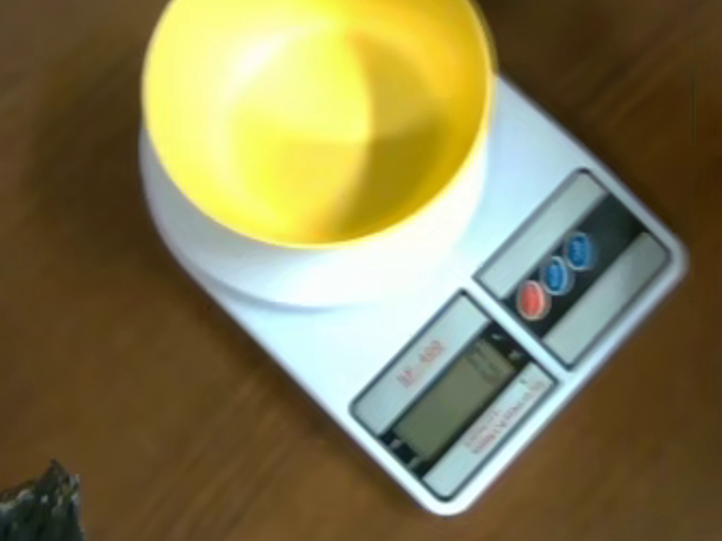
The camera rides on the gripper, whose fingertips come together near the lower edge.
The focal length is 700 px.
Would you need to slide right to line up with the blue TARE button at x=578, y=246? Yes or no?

Yes

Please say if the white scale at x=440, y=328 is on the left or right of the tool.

To reach the white scale at x=440, y=328, the hand has to go right.

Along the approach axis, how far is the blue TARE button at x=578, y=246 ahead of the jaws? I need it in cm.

The along-axis distance from the fingertips to the blue TARE button at x=578, y=246 works out to 19.7 cm.

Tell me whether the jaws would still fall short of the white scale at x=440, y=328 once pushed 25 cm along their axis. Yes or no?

No

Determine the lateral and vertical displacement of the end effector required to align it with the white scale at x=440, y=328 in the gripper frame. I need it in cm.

To line the gripper up with the white scale at x=440, y=328 in its own frame, it should move 1.1 cm right and 7.2 cm down.

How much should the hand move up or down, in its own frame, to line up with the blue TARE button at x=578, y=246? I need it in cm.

The gripper's vertical error to the blue TARE button at x=578, y=246, expressed in its own frame, is 4.5 cm down.

